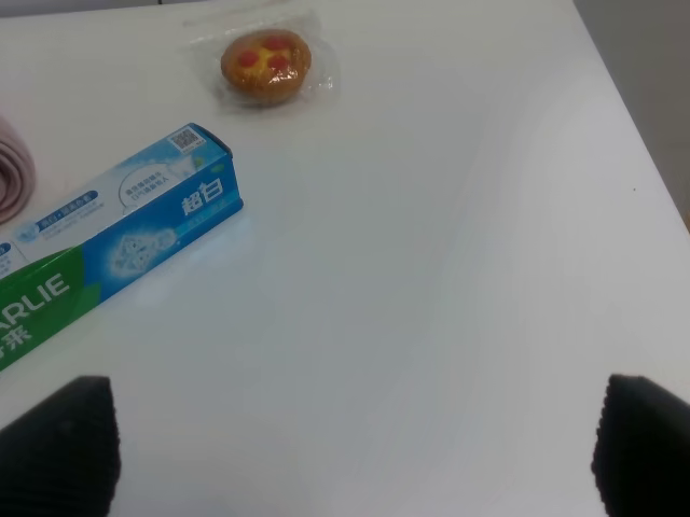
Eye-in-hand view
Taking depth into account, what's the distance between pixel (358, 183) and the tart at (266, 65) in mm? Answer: 124
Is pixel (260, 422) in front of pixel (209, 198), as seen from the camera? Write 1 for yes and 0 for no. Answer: 1
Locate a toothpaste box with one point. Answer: (109, 231)
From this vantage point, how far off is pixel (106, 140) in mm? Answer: 522
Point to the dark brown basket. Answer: Dark brown basket not found.
